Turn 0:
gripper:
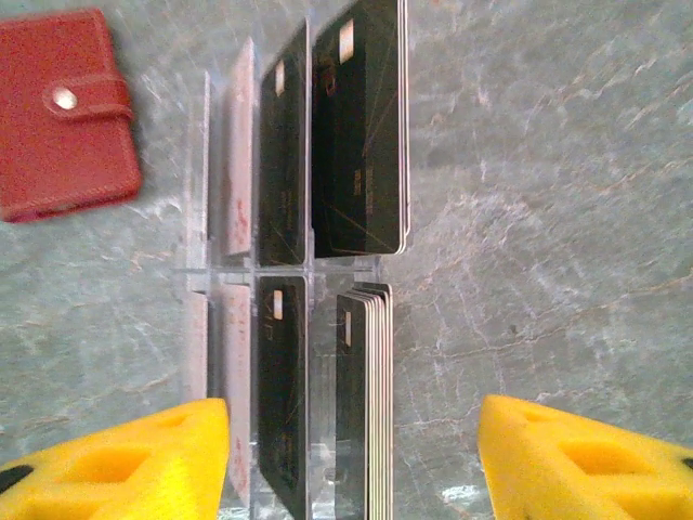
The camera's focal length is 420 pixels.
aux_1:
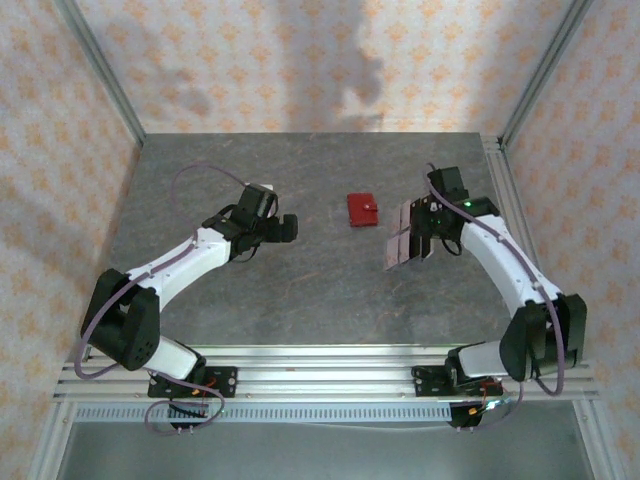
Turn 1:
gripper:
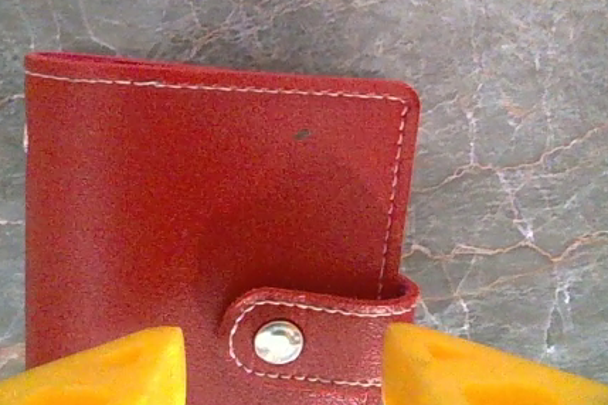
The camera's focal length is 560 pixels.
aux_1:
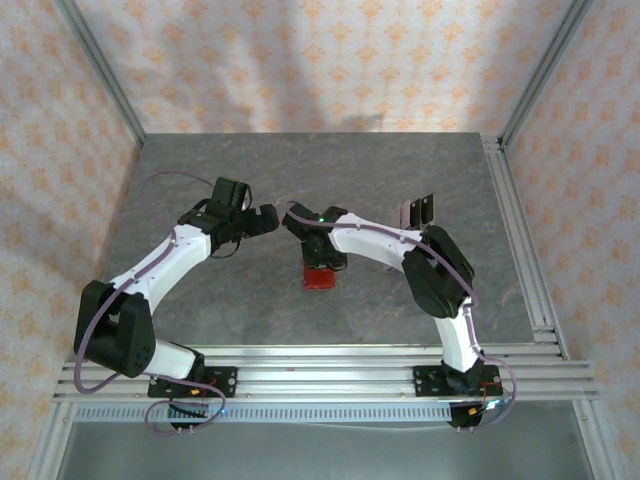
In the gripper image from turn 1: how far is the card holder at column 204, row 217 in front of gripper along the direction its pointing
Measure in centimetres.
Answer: The card holder at column 204, row 217: 1.9 centimeters.
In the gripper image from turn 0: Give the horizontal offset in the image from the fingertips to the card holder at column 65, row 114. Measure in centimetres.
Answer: 14.9 centimeters to the left.
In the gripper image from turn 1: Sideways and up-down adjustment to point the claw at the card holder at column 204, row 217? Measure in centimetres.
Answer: 1.5 centimeters to the left and 1.4 centimeters up should do it.
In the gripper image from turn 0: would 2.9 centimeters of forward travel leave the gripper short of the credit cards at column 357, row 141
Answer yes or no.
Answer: yes
